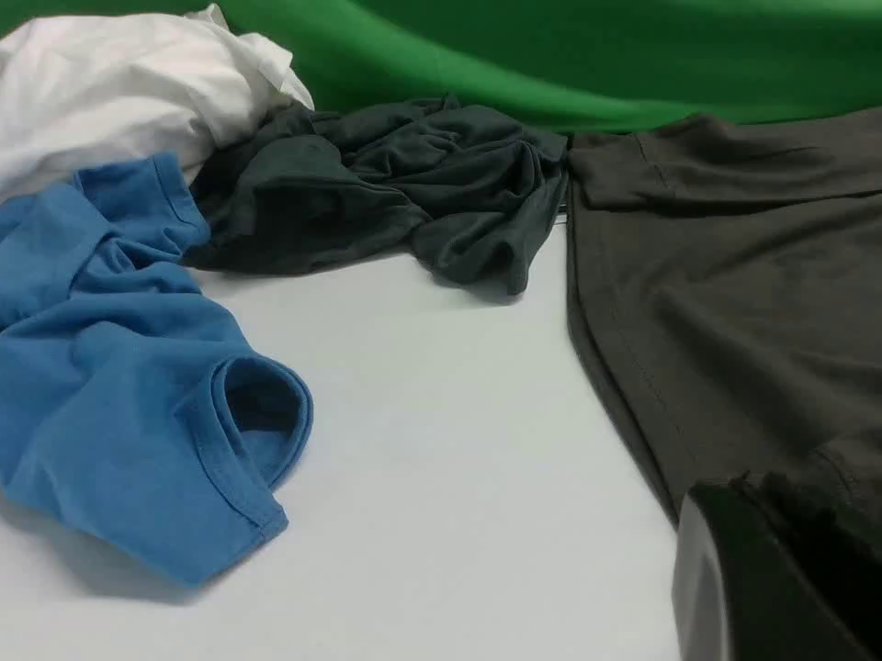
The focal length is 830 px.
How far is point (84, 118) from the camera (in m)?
0.478
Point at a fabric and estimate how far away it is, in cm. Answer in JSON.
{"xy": [427, 175], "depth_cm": 52.5}
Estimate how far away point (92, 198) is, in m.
0.481
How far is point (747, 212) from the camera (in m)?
0.520
